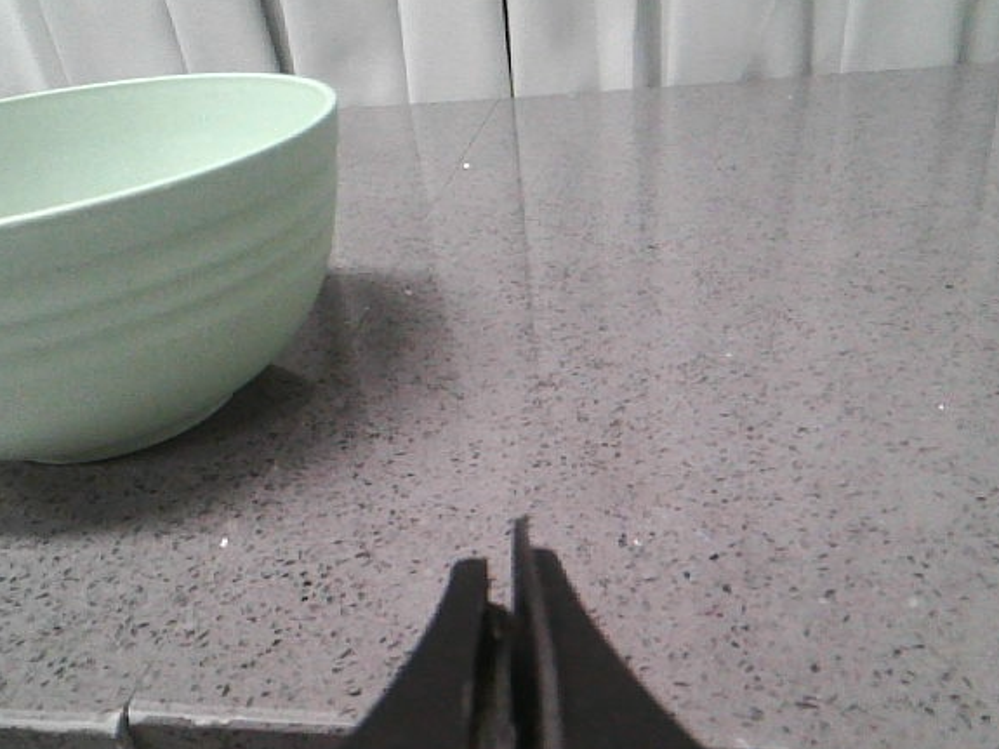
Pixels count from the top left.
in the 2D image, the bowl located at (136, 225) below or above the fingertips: above
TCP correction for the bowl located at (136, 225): left: 4 inches and up: 1 inch
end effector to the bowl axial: 4 inches
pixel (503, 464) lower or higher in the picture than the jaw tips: higher
